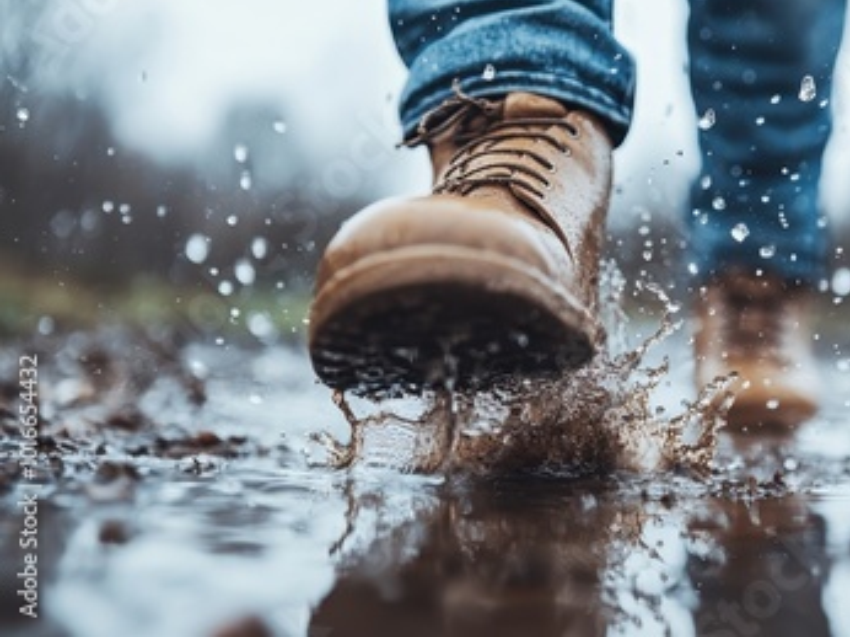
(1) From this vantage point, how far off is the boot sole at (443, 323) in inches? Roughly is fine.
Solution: 28
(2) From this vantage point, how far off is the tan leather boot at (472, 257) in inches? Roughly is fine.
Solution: 28
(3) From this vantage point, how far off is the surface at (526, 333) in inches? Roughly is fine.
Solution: 29
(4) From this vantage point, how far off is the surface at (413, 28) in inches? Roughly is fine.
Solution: 37
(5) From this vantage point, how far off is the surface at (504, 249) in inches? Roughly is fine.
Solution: 28
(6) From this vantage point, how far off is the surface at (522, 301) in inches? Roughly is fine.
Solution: 28
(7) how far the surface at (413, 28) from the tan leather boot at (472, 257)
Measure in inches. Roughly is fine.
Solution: 10
